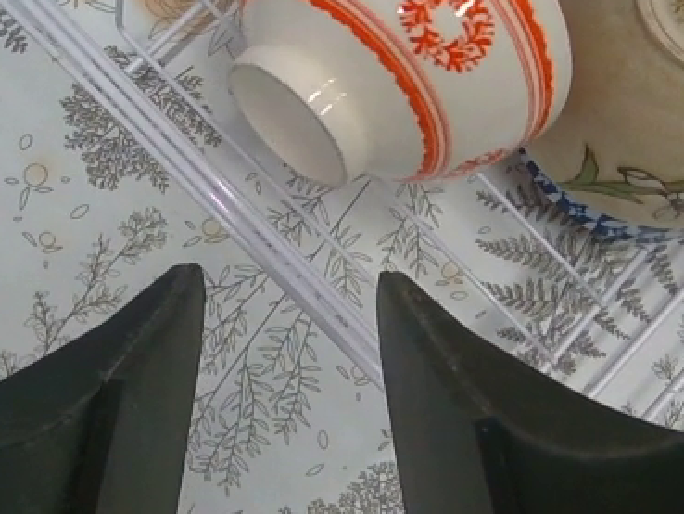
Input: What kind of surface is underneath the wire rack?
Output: A white surface with a plant print
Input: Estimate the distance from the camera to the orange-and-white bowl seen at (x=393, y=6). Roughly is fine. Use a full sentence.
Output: The camera sees the orange-and-white bowl seen at (x=393, y=6) at a depth of 18 cm.
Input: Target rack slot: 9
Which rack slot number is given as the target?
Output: Slot 9
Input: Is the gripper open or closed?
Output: The gripper is open.
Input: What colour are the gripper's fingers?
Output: The gripper's fingers are dark grey or black.
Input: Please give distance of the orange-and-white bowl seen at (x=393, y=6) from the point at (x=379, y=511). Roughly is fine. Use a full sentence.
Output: The direct distance between the orange-and-white bowl seen at (x=393, y=6) and the point at (x=379, y=511) works out to 20 cm.
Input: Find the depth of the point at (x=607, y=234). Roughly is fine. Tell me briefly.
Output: The camera depth at the point at (x=607, y=234) is 29 cm.
